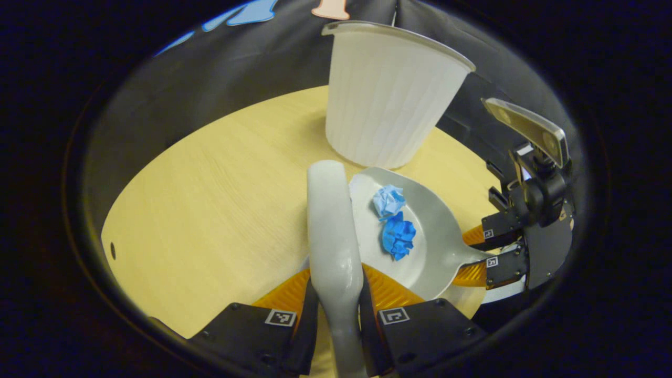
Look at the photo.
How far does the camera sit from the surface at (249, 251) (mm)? 185 millimeters
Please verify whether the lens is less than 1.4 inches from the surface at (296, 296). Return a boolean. false
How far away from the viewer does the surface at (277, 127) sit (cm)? 35.5 centimeters
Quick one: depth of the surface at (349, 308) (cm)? 9.2 centimeters
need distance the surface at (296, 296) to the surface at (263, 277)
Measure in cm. 10.7 centimeters
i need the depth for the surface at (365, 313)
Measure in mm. 73 millimeters
